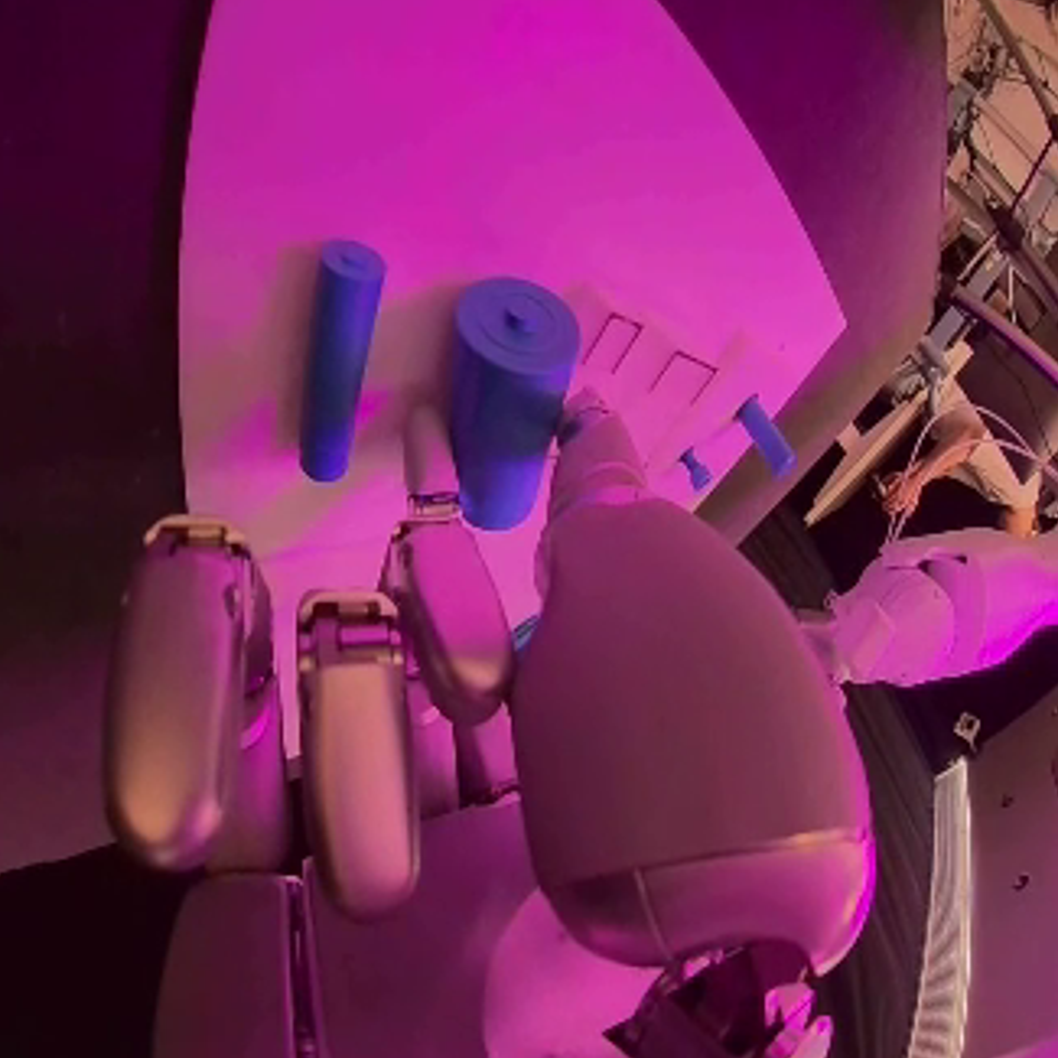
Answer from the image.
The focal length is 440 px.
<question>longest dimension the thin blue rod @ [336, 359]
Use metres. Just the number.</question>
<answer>0.050</answer>
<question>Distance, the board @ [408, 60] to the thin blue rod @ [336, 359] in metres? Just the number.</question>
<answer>0.051</answer>
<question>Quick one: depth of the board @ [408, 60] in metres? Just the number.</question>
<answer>0.063</answer>
